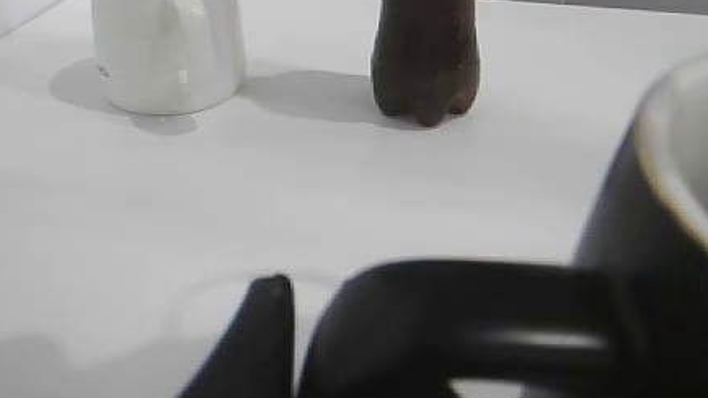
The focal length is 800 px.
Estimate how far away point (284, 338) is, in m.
0.097
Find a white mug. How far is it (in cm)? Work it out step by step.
Position in the image: (167, 20)
Edge pixels: (94, 31), (239, 14)
Size in pixels = √((239 − 94)² + (31 − 14)²) = 146 px
Actual size ≈ 8.7 cm
Depth = focal length × actual size / size in pixels = 800 × 8.7 / 146 = 47.7 cm
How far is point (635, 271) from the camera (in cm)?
7.6
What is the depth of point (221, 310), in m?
0.323
